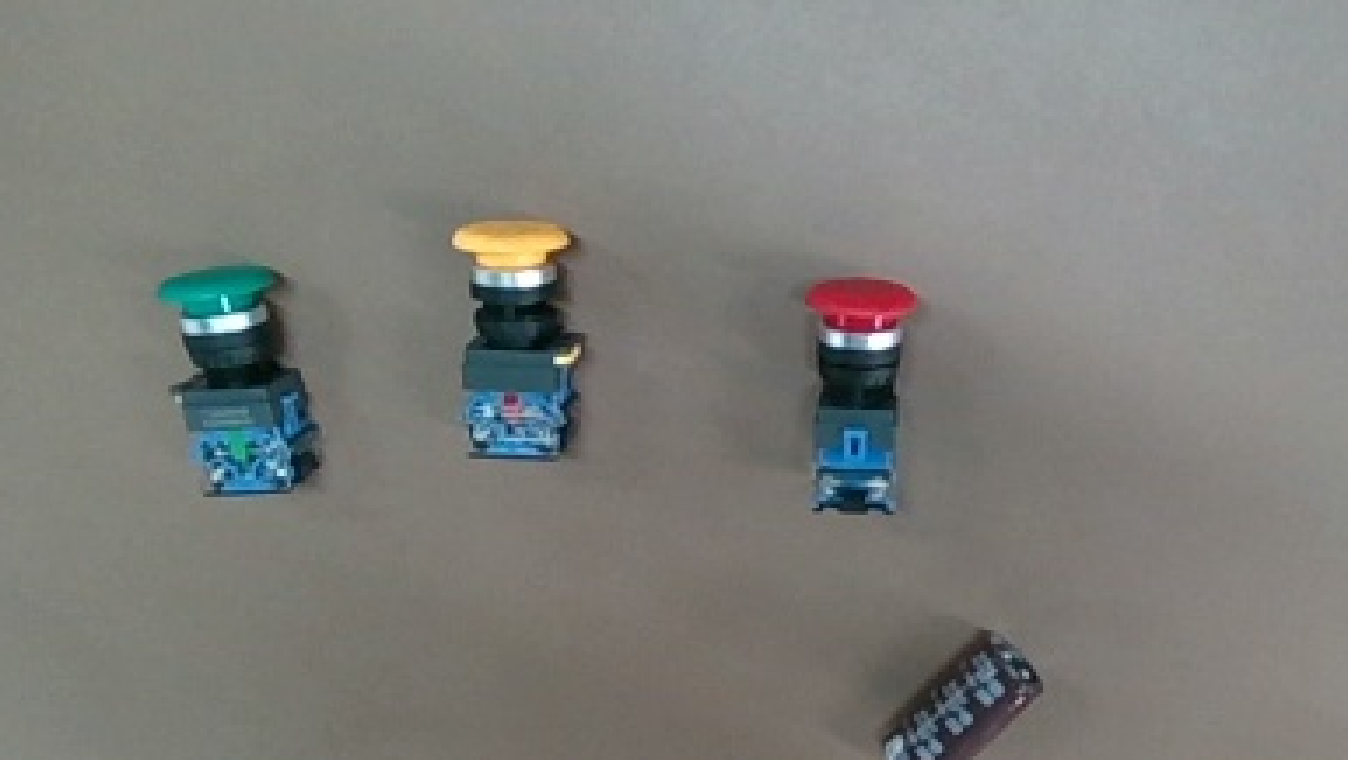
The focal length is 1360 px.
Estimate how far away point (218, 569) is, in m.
0.53
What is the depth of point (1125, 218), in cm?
47.6
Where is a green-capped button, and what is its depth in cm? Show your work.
Location: (225, 288)
Edges: (159, 296), (274, 287)
Size in pixels = √((274 - 159)² + (296 - 287)²) = 115 px
Real size ≈ 3.7 cm
Distance from the camera = focal length × real size / size in pixels = 1360 × 3.7 / 115 = 43.8 cm
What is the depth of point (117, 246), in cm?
48.5
